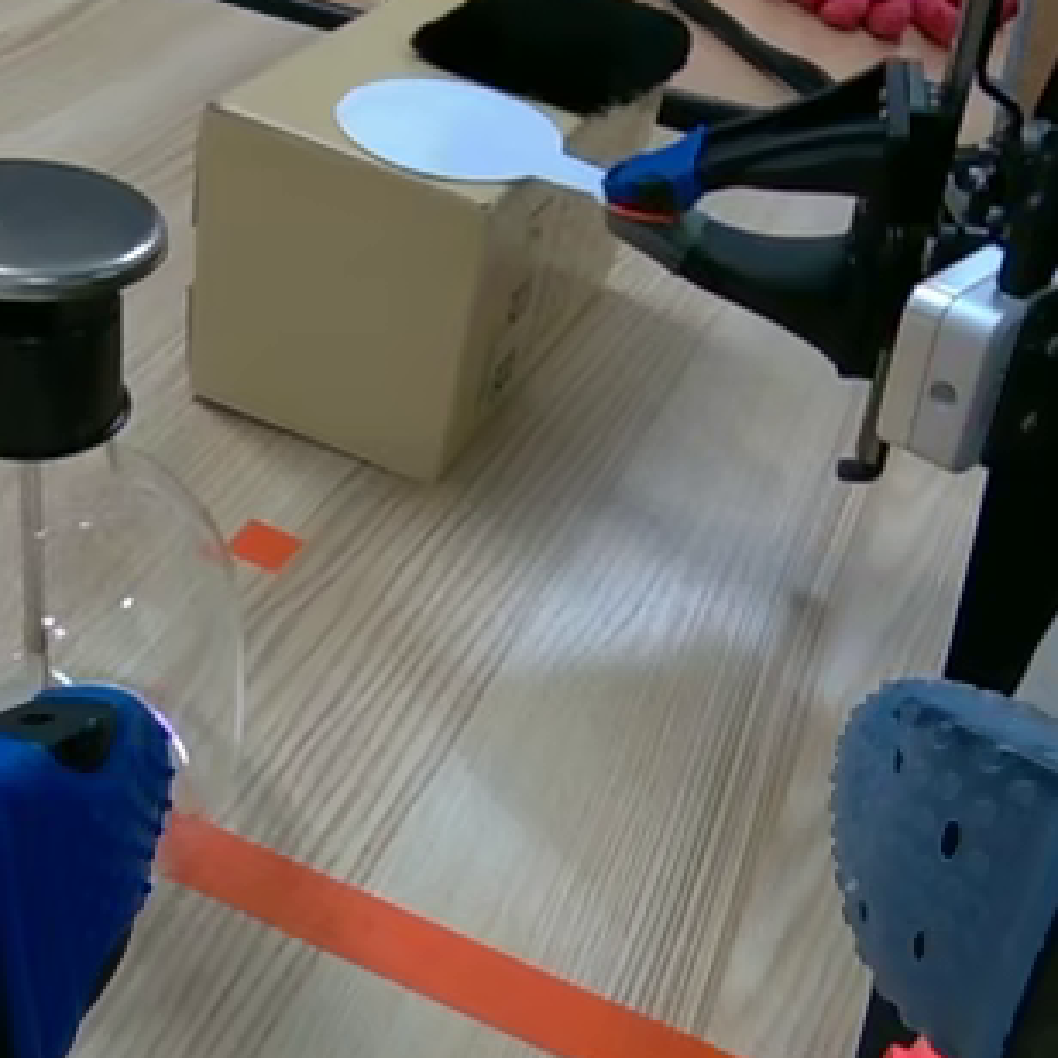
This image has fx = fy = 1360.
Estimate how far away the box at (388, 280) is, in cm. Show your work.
True span ≈ 13.2 cm
Opposite edges: (279, 65), (468, 439)
Span in pixels = √((468 − 279)² + (439 − 65)²) = 419 px
Depth = focal length × true span / span in pixels = 1360 × 13.2 / 419 = 42.8 cm
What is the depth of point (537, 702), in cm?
38.9
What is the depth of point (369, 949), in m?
0.32
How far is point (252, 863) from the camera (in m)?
0.34
